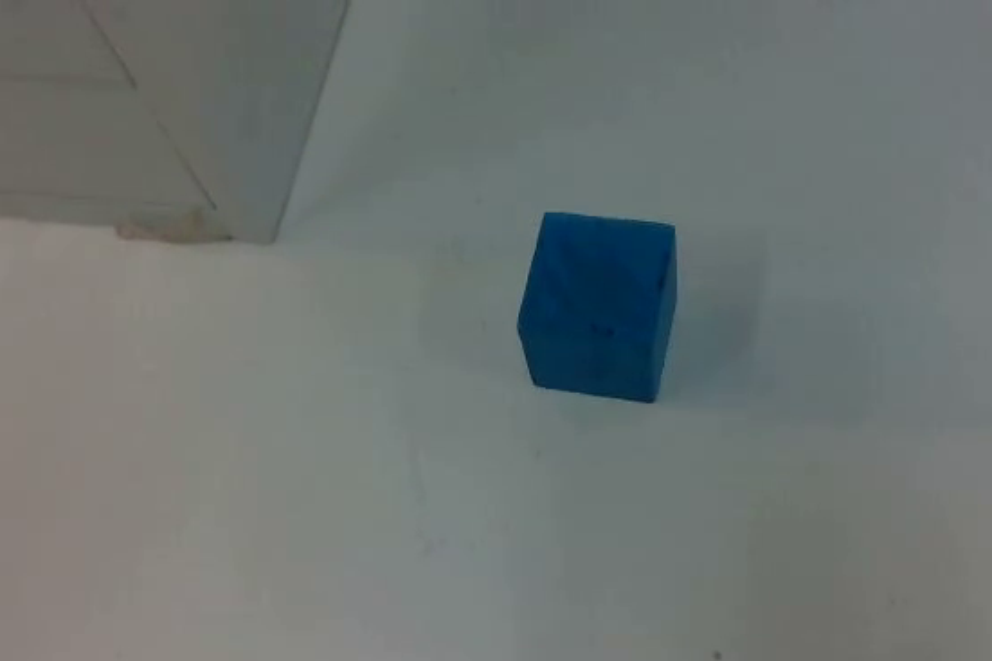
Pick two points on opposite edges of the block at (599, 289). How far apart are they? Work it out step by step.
Physical size: about 6.7 cm
Opposite edges: (584, 392), (610, 218)
Size in the image = sqrt((610 - 584)^2 + (392 - 218)^2) = 176 px
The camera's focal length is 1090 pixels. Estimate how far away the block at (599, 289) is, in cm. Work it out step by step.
Distance from the camera = focal length * physical size / size in the image = 1090 * 6.7 / 176 = 41.5 cm
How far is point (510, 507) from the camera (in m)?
0.416
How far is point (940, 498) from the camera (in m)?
0.399
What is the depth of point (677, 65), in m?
0.489
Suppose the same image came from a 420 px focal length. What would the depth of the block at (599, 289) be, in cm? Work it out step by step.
Distance from the camera = focal length * physical size / size in the image = 420 * 6.7 / 176 = 16.0 cm
